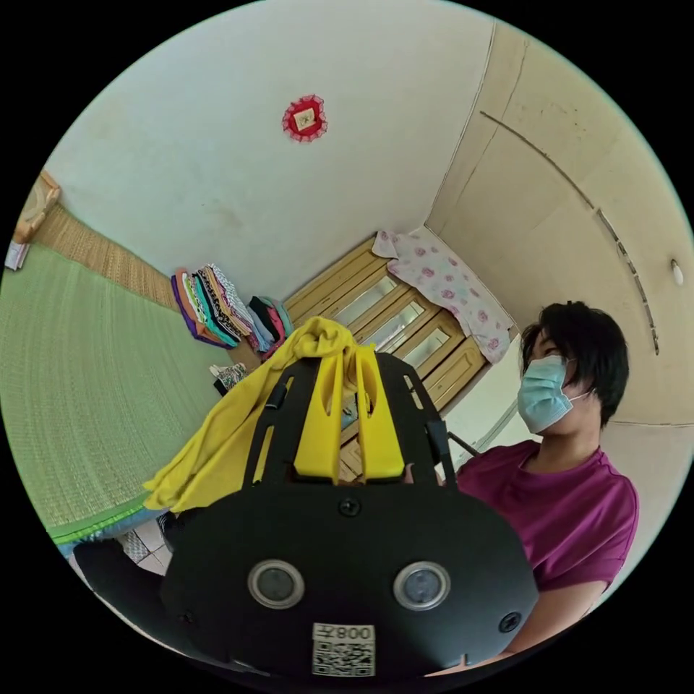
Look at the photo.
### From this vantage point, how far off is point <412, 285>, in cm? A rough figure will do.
241 centimeters

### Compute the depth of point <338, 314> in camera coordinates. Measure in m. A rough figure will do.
2.48 meters

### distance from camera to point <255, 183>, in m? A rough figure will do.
1.02 meters

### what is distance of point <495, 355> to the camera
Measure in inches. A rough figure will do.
94 inches

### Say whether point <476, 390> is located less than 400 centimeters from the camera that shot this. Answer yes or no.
Yes

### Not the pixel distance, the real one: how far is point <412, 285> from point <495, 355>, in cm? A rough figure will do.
151 centimeters

